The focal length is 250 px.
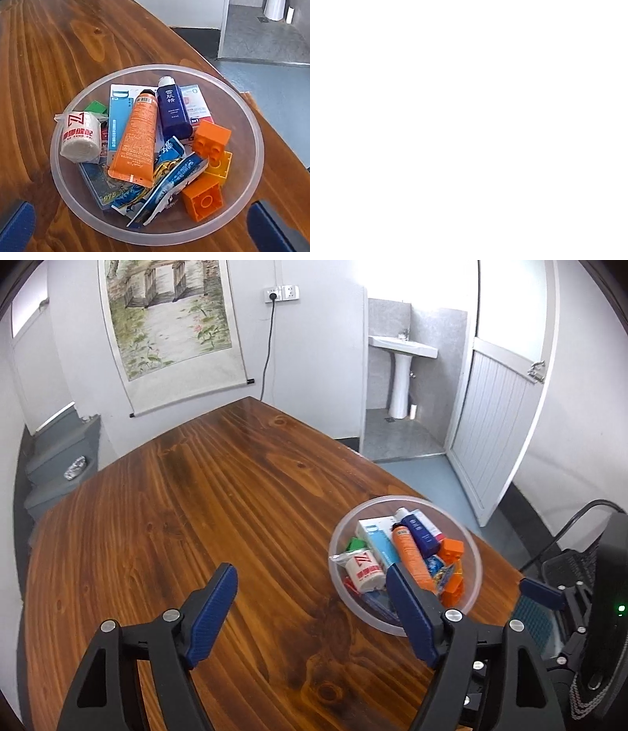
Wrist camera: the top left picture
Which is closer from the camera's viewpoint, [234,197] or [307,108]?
[234,197]

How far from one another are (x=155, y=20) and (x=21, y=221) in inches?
18.29

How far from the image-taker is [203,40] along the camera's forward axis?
1.467m

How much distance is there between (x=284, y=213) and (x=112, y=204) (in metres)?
0.179

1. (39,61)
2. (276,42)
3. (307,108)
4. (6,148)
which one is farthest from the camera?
(276,42)

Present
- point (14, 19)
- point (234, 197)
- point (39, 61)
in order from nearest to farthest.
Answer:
point (234, 197), point (39, 61), point (14, 19)

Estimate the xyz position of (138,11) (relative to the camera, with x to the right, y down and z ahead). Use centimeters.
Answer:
(-3.3, -24.7, 50.8)

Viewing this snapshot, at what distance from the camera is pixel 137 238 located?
0.195 metres

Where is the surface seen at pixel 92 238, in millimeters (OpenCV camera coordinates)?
(-61, 111, 228)

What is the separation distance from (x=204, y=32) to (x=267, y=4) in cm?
100.3

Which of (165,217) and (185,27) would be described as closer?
(165,217)

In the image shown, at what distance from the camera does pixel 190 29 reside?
1411mm

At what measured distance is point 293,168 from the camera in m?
0.268

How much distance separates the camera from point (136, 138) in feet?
0.727

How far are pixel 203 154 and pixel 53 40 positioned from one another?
0.377 m

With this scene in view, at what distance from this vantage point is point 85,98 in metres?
0.304

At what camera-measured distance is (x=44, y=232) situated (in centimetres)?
23.0

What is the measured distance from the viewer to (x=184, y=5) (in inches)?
50.80

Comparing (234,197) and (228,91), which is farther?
(228,91)

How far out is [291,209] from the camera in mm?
237

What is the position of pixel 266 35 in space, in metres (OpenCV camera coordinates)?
(0.889, -0.712, 1.778)

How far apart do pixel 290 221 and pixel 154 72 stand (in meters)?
0.246

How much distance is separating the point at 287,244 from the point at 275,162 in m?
0.224
